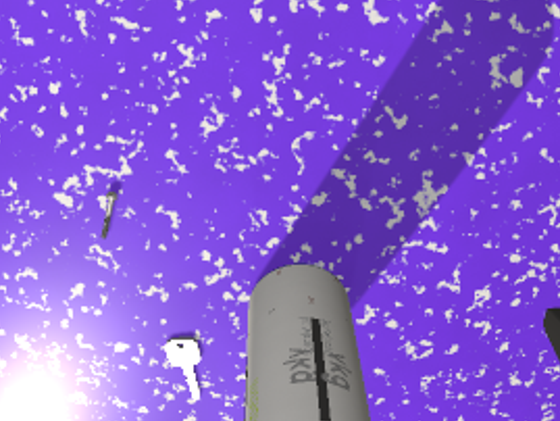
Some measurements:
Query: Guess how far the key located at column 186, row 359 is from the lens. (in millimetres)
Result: 377 millimetres
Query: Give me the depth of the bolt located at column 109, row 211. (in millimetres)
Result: 336 millimetres
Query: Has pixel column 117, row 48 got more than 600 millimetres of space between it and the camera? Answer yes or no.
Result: no
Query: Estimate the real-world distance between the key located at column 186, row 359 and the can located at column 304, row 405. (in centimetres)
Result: 14 centimetres
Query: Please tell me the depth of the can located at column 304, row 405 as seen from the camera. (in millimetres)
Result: 254 millimetres
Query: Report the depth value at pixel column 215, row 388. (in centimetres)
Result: 39 centimetres
